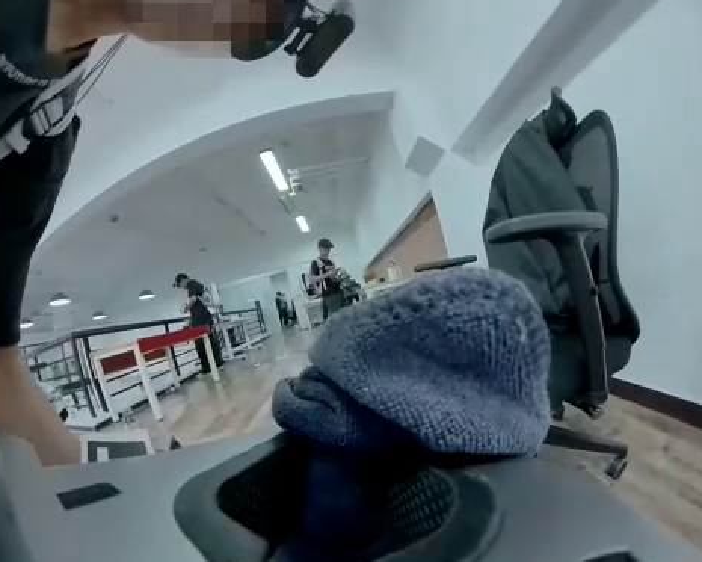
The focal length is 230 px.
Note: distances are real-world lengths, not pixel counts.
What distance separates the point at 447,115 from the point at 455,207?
0.618 m

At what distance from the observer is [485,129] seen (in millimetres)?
1166

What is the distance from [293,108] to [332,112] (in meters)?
0.326

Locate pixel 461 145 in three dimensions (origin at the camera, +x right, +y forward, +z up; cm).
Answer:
(72.7, 135.0, 90.8)

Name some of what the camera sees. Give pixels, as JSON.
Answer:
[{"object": "cloth", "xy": [437, 358]}]

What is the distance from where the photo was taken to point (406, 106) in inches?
56.88

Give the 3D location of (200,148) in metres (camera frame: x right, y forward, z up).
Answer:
(-1.224, 1.563, 1.131)

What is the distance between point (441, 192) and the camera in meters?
1.657

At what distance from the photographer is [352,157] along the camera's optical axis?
3.710 m

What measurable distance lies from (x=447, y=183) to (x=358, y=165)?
8.522ft

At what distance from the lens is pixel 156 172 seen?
1.566 m

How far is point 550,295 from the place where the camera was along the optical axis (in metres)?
0.555

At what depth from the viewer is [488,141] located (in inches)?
47.51

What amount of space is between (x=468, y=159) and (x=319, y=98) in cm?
116.7

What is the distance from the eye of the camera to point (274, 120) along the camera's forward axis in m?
1.571

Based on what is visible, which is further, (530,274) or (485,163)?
(485,163)
